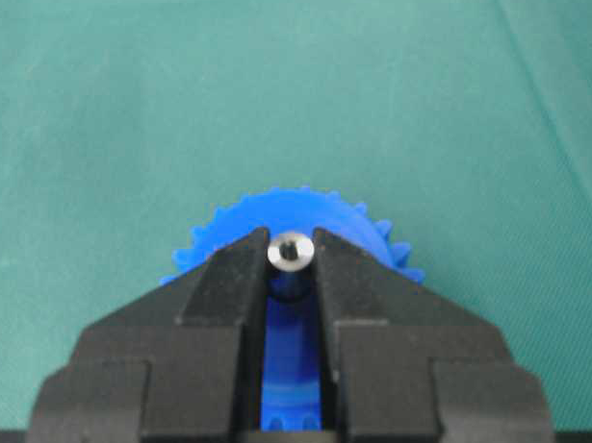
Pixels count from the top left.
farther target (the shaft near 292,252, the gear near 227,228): gear
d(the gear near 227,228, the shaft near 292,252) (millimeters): 41
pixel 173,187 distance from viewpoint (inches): 9.3
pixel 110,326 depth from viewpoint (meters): 0.095
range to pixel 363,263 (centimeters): 12.7
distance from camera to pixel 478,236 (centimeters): 22.1
